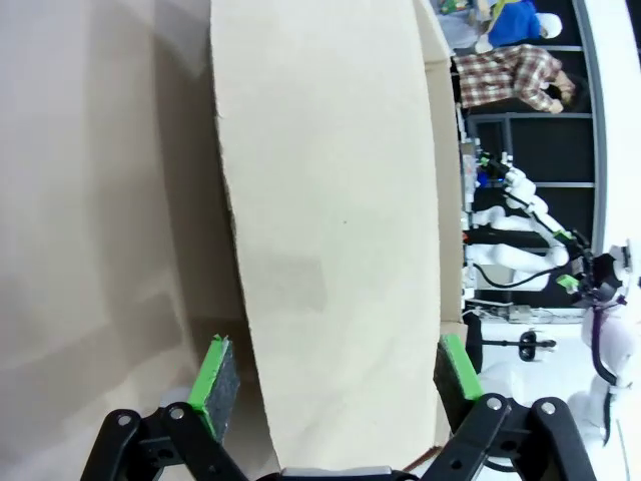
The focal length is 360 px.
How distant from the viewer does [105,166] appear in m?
0.12

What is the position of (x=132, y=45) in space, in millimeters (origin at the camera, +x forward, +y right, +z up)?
(128, -82, 88)

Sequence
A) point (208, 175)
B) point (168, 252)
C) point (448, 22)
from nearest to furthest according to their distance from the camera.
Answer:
point (168, 252) → point (208, 175) → point (448, 22)

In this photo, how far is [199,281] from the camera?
0.17 metres

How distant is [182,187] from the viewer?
161 mm

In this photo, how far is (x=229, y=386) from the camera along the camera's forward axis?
12.5 centimetres

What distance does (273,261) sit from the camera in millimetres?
148

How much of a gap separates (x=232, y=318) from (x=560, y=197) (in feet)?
14.74

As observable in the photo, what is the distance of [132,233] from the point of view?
0.14 meters

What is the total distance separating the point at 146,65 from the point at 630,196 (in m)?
4.70

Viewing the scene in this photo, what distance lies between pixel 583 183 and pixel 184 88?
4.56 m

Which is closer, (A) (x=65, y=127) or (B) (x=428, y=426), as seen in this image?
(A) (x=65, y=127)

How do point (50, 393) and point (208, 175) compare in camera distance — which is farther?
point (208, 175)

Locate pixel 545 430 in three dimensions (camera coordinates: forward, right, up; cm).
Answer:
(7.8, 6.2, -5.1)

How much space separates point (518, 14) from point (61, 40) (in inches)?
100.54

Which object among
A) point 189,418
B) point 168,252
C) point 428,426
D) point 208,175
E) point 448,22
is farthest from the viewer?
point 448,22

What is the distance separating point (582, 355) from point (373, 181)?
461.4 cm

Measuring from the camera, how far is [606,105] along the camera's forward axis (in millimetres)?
2867

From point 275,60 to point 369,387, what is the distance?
6.72 inches

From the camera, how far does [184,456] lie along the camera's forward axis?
3.00 inches

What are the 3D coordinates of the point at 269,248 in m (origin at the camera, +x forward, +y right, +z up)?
(0.146, -0.020, -0.001)

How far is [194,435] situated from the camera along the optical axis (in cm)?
8.3
